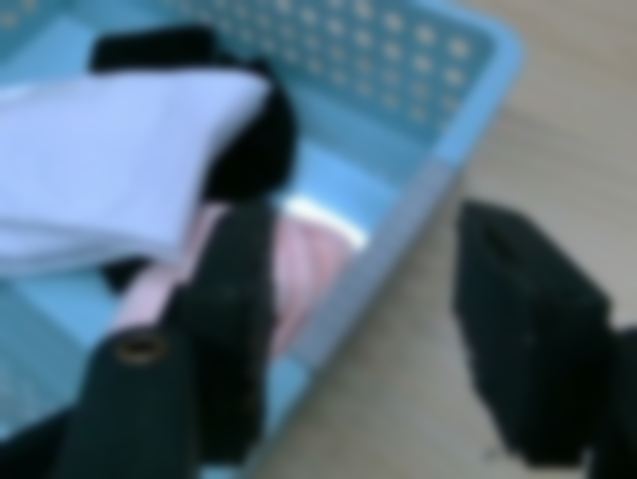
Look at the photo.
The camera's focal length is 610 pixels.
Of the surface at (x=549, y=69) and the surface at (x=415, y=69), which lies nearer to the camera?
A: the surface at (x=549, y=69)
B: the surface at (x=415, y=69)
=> B: the surface at (x=415, y=69)
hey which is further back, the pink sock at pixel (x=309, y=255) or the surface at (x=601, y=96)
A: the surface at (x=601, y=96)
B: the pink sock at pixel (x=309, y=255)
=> A: the surface at (x=601, y=96)
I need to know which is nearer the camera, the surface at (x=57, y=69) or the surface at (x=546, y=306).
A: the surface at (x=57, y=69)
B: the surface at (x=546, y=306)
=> B: the surface at (x=546, y=306)
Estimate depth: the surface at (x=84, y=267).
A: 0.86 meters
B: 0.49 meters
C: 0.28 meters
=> C: 0.28 meters
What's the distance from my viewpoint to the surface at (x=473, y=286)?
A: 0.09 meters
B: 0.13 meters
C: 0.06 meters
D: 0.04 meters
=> A: 0.09 meters
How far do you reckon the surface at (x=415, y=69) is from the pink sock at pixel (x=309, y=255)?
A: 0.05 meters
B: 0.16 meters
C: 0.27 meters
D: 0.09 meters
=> D: 0.09 meters
